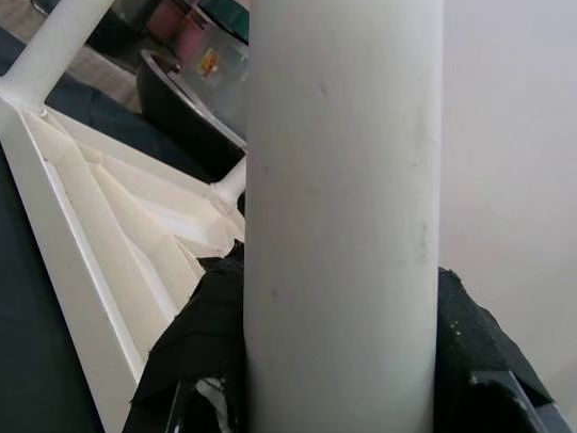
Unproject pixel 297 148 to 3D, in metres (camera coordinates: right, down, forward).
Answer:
(0.001, -0.009, 0.059)

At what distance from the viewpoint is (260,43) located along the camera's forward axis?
0.208 feet

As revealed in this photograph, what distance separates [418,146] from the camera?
6.0 centimetres

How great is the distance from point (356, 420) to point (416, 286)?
2.0cm

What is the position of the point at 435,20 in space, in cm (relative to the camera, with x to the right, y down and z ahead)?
(2.1, -2.8, 6.2)

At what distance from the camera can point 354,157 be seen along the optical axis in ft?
0.188

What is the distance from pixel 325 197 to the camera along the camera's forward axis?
0.057 m

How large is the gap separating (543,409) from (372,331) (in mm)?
23

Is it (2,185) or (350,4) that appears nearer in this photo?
(350,4)

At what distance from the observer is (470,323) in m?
0.063

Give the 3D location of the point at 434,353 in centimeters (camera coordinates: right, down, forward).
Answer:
(2.2, 2.0, 6.4)

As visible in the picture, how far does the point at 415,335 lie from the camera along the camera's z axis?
0.198 ft

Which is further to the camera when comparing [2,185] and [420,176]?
[2,185]

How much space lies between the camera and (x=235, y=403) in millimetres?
59

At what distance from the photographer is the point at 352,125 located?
57 millimetres

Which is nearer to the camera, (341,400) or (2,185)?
(341,400)

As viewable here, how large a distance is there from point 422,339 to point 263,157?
1.35 inches

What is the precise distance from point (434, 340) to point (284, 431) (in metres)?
0.025

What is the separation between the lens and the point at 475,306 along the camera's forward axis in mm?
68

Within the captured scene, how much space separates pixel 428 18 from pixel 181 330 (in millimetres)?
57
